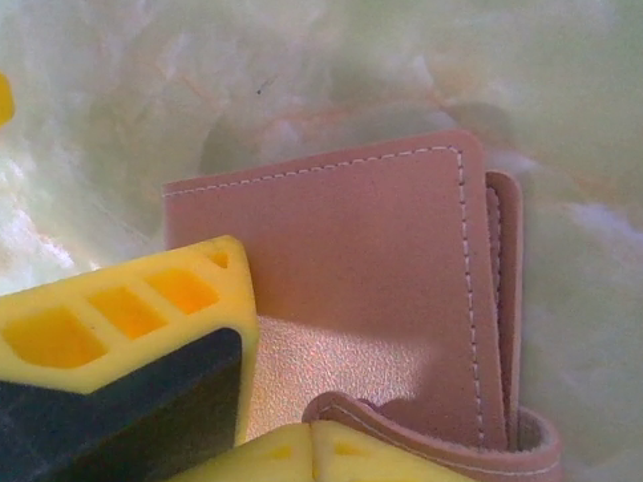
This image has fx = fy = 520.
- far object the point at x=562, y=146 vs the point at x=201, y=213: The point at x=201, y=213
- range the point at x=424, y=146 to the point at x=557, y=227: 3cm
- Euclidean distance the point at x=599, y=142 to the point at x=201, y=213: 8cm
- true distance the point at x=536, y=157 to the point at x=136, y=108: 10cm
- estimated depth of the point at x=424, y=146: 9cm
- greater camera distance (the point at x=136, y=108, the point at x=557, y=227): The point at x=136, y=108
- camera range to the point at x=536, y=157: 9cm
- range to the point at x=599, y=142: 9cm
